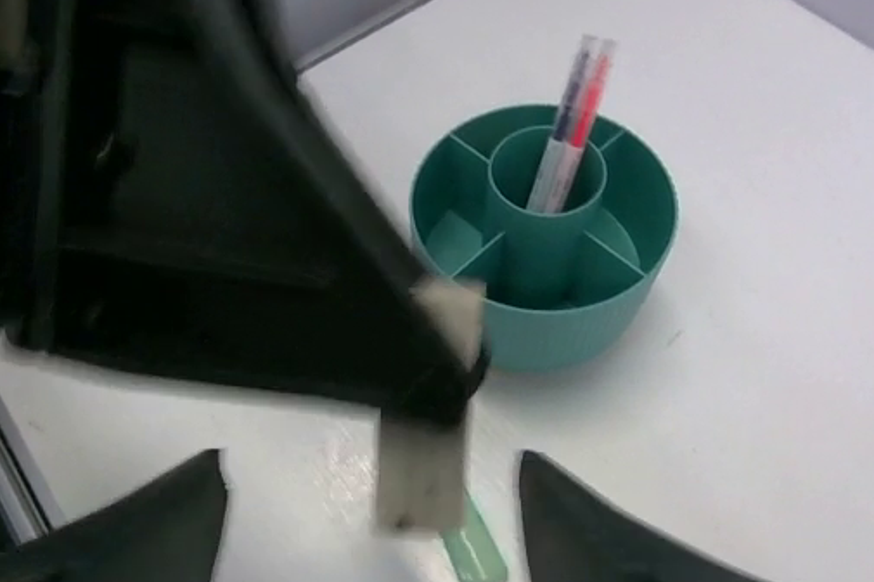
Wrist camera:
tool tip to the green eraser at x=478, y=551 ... 25 centimetres.
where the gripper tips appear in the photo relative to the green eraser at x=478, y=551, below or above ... Above.
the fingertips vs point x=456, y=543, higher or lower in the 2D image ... Higher.
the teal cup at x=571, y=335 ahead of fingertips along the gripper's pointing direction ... 18 centimetres.
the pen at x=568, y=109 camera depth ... 36 centimetres.
